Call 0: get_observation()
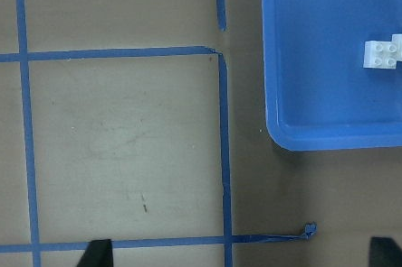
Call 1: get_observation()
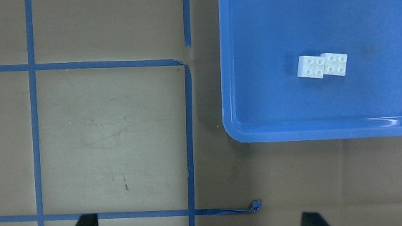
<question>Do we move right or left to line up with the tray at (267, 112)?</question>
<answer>right</answer>
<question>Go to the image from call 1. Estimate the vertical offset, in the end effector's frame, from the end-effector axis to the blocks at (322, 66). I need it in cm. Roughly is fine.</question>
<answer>up: 7 centimeters</answer>
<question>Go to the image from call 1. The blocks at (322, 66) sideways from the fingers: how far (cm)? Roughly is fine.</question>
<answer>right: 21 centimeters</answer>
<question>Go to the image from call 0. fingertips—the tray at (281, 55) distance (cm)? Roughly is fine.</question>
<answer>around 38 centimeters</answer>
